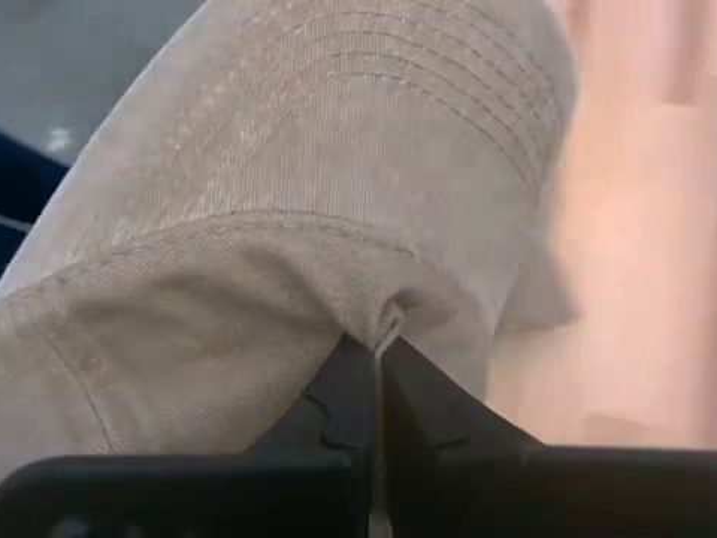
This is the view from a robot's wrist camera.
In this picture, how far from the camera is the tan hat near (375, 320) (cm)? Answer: 10.1
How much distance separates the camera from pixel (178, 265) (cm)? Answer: 9.7
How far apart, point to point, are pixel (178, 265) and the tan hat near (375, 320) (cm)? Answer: 4.2
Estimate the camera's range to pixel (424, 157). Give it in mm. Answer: 122
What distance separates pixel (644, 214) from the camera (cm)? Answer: 38.0
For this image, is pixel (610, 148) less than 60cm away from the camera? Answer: yes
